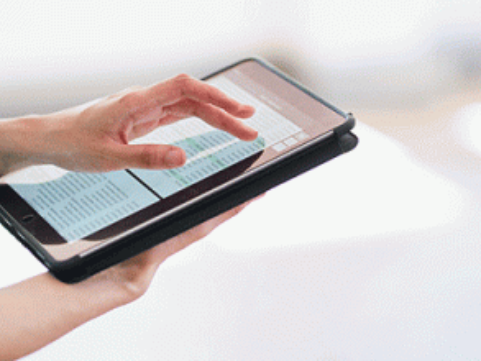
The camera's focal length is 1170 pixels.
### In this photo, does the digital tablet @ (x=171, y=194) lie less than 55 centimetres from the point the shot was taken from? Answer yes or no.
No

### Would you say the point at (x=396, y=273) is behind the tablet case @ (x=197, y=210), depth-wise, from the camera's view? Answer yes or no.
Yes

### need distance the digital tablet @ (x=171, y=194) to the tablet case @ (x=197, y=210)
Approximately 21 millimetres.

